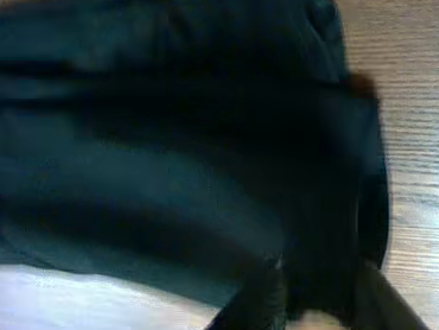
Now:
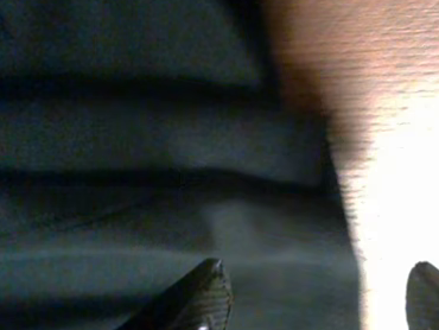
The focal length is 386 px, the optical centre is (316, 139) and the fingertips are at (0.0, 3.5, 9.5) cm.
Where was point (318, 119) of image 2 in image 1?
[374, 100]
